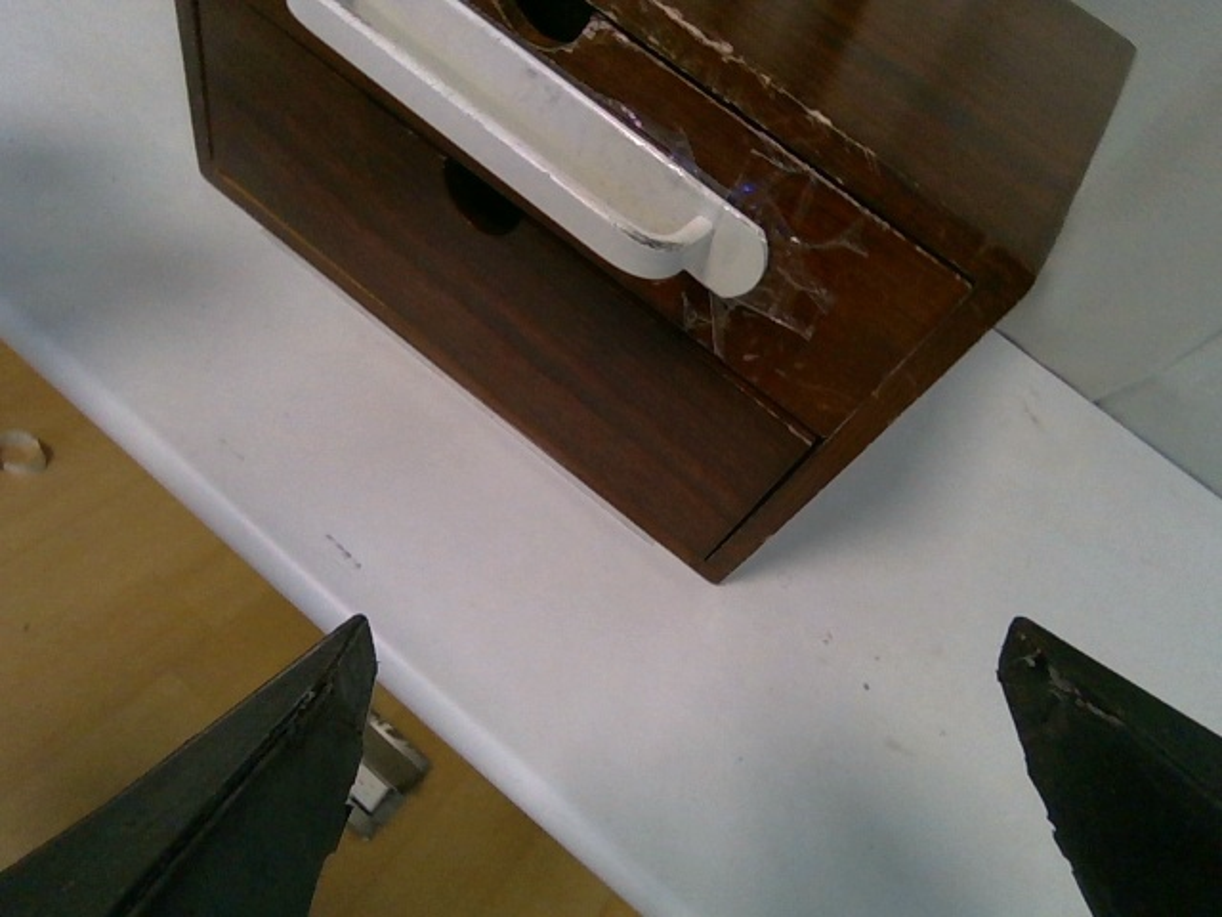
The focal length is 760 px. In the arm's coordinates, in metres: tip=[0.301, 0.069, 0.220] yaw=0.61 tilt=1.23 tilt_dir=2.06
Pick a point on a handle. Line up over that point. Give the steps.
Handle: pixel (503, 106)
Going straight down, the gripper lands at: (426, 912)
Error right in the image ≈ -0.035 m (as if seen from straight overhead; perspective puts the point's pixel right of the landing spot)
Error up in the image ≈ 0.212 m
Image right, in the arm's axes = (cos(yaw), sin(yaw)) = (cos(0.61), sin(0.61)) = (0.820, 0.573)
Image up, in the arm's axes = (-sin(yaw), cos(yaw)) = (-0.573, 0.820)
Move = error right · image right + error up · image up = -0.035 · (0.820, 0.573) + 0.212 · (-0.573, 0.820) = (-0.150, 0.154) m
Goal = tip + move = (0.301, 0.069) + (-0.150, 0.154) = (0.151, 0.223) m
Length of the move = √((-0.150)² + 0.154²) = 0.215 m
Already lined up (within 0.02 m)? 0.215 ≥ 0.02, so no
